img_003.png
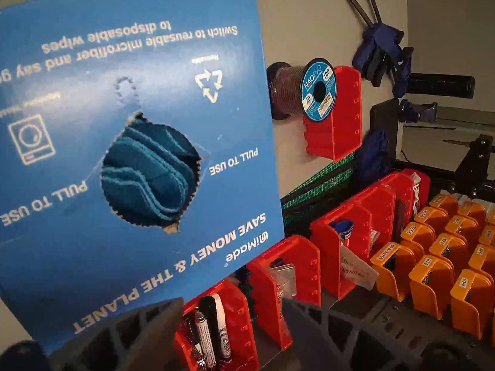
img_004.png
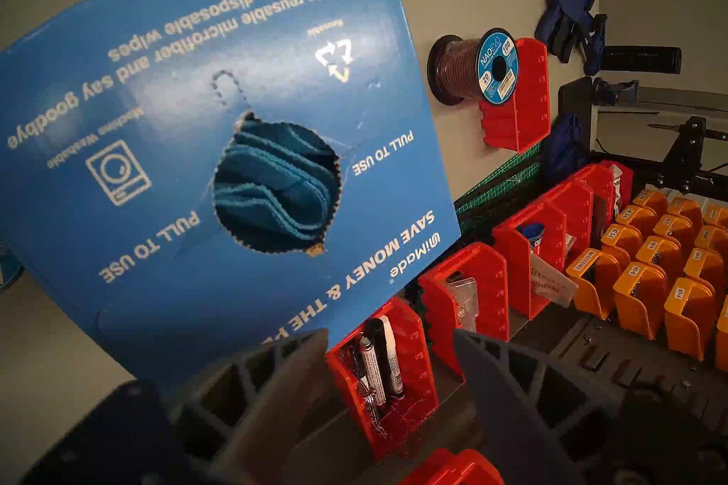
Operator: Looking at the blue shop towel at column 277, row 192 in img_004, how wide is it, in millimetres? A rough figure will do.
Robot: 53 mm
